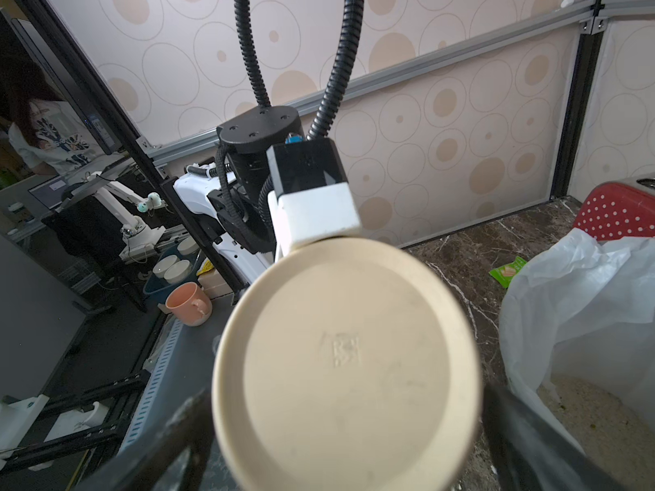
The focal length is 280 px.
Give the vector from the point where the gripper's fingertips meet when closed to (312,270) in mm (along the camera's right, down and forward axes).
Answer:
(-13, -42, 2)

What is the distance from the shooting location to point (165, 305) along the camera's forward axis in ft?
2.795

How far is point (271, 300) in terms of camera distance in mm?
94

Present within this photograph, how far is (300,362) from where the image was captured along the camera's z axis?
8.3cm

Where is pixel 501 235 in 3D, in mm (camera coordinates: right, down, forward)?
(471, -25, 707)

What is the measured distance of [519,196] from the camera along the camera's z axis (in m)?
0.803

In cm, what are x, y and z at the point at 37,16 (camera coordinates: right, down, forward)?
(-48.7, -36.1, 50.1)

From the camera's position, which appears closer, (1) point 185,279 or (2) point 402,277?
(2) point 402,277

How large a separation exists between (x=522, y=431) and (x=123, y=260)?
152.4 cm

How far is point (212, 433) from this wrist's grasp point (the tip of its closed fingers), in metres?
0.048

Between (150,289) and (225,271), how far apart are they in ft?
0.787

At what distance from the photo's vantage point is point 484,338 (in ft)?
1.740

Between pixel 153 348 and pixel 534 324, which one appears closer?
pixel 534 324

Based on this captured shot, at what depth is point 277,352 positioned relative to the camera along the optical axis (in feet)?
0.280

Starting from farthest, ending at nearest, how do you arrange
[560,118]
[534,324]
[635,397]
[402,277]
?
1. [560,118]
2. [635,397]
3. [534,324]
4. [402,277]

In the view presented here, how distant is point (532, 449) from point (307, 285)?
0.245ft

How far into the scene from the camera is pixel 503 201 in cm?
80.7

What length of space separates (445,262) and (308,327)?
696 millimetres

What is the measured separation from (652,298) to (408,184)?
0.545 m

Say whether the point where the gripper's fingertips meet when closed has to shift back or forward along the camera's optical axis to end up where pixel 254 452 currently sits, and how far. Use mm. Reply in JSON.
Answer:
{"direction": "back", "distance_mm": 22}

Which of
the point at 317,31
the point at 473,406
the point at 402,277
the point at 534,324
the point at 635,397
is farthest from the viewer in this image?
the point at 317,31

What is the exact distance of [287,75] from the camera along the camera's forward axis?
58.9cm

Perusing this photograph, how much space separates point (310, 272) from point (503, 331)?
0.244 meters

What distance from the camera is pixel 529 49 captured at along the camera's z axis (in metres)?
0.586

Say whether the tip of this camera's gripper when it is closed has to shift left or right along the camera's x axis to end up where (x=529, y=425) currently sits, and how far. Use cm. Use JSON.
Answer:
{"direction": "right", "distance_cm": 4.6}

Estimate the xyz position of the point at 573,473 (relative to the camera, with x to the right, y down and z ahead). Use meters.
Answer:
(0.053, 0.046, 0.056)
